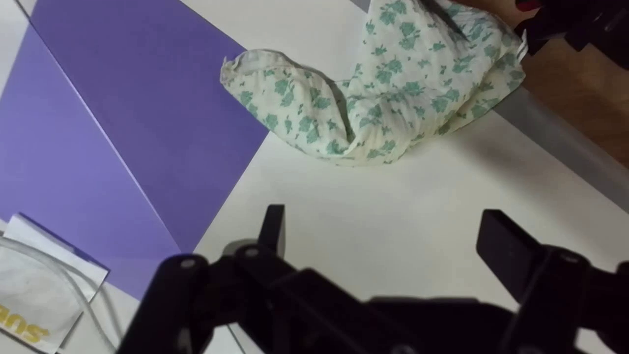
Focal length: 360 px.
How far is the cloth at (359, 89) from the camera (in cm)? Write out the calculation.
Actual size ≈ 24.9 cm
Endpoints: (268, 127), (509, 29)
Size in pixels = sqrt((509 - 268)^2 + (127 - 29)^2) = 260 px
Depth = focal length * actual size / size in pixels = 360 * 24.9 / 260 = 34.5 cm
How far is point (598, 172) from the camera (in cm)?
37.2
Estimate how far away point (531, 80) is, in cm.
104.7
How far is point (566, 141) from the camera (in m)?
0.364
